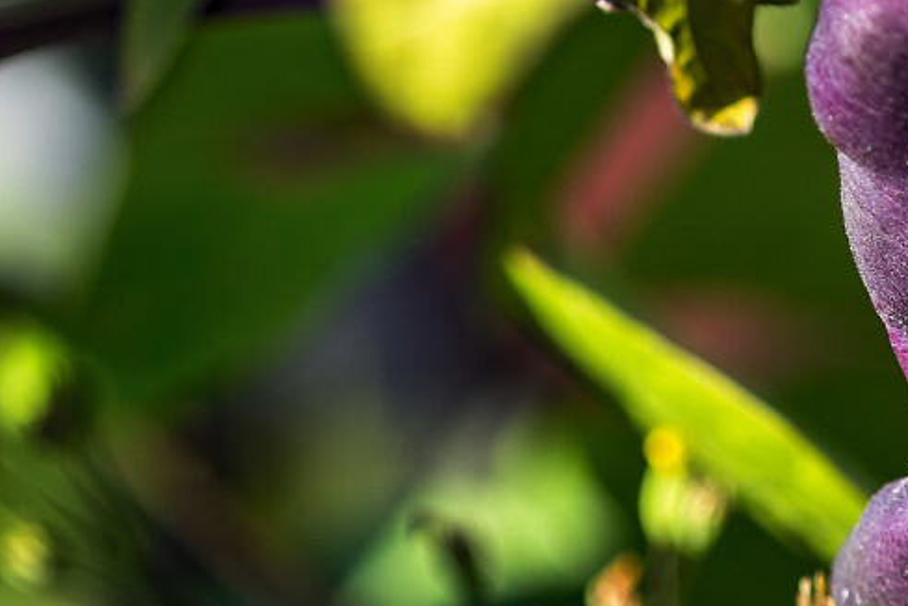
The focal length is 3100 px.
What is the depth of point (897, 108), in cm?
25.0
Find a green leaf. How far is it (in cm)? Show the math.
Pixel: (697, 408)
Opposite edges: (507, 261), (849, 528)
Size in the image = √((849 - 507)² + (528 - 261)²) = 434 px
Physical size ≈ 5.1 cm
Distance = focal length · physical size / size in the image = 3100 · 5.1 / 434 = 36.4 cm
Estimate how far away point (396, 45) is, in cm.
21.5
